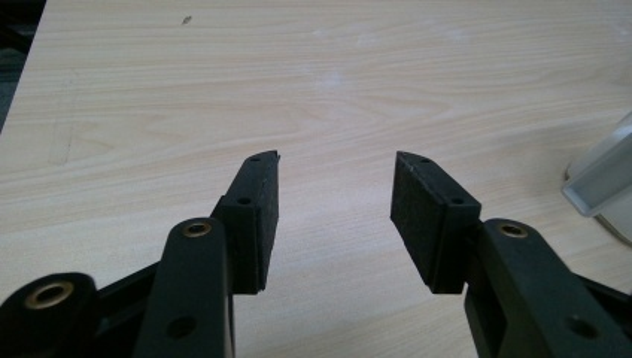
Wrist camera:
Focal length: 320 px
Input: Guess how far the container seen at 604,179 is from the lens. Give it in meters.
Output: Depth: 0.165 m.
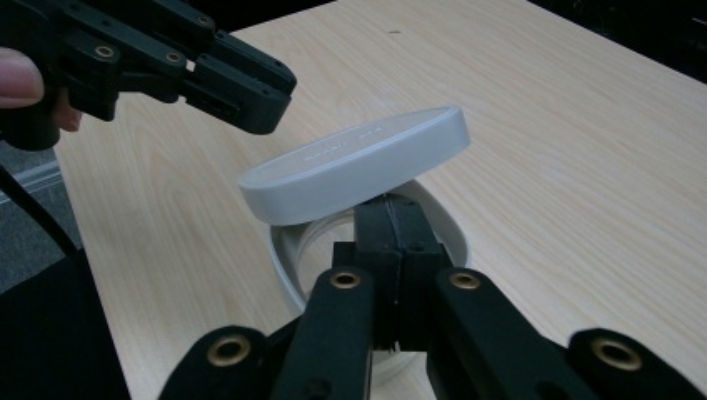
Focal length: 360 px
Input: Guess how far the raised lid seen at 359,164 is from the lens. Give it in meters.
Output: Depth: 0.094 m.
